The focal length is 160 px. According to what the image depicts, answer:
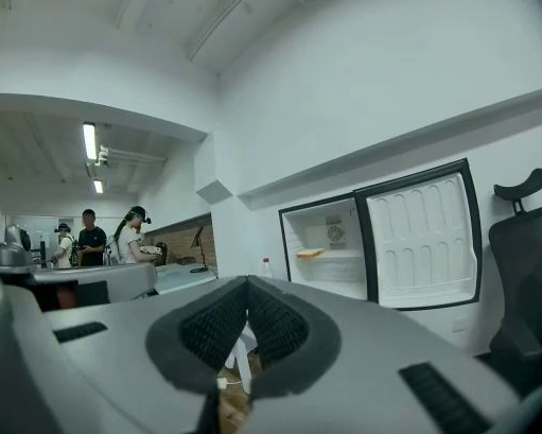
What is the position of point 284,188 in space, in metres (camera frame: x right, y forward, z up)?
(0.109, 1.232, 0.221)

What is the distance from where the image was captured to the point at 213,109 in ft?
4.518

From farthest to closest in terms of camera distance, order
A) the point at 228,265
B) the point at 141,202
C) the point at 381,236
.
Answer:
1. the point at 141,202
2. the point at 228,265
3. the point at 381,236

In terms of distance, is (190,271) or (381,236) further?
(190,271)

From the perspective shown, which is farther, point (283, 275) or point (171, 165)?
point (171, 165)

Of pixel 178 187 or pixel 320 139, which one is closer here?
pixel 320 139

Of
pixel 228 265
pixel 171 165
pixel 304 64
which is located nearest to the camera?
pixel 304 64

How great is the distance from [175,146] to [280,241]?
246.5cm

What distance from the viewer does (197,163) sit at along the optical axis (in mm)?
1424

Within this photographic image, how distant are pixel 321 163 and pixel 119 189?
628.9cm

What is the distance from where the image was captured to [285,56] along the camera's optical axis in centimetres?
93.2

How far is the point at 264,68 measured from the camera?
1.063 metres

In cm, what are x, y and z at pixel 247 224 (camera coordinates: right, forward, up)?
(-20.4, 139.9, -6.7)

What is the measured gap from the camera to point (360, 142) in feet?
2.483

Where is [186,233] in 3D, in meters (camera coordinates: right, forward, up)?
(-1.299, 2.261, -0.285)

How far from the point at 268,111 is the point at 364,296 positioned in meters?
1.330

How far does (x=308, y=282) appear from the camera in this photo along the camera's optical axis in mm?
903

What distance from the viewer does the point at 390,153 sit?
78.6cm

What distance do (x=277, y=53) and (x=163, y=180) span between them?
2.833 metres

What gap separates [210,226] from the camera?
6.091ft

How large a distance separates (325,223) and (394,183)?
0.463 m

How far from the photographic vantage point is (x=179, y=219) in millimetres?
2178

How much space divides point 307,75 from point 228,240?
144.9 cm
